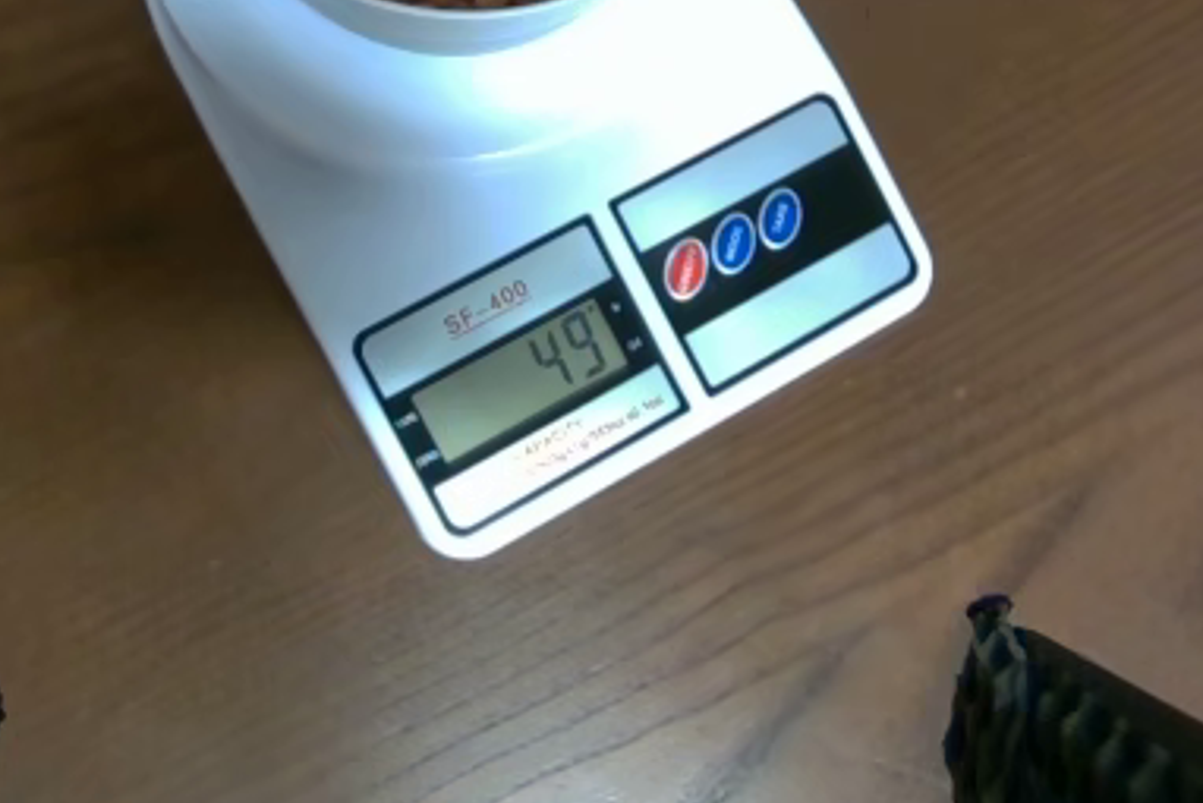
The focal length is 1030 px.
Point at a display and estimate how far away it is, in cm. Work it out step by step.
Pixel: (558, 363)
Endpoints: (429, 427), (611, 334)
Size in pixels = √((611 - 429)² + (427 - 334)²) = 204 px
Actual size ≈ 5.1 cm
Distance from the camera = focal length · actual size / size in pixels = 1030 · 5.1 / 204 = 25.8 cm
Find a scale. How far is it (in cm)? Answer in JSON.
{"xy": [587, 228], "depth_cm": 25.6}
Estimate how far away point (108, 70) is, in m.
0.28
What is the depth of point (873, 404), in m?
0.28
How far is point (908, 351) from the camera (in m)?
0.28
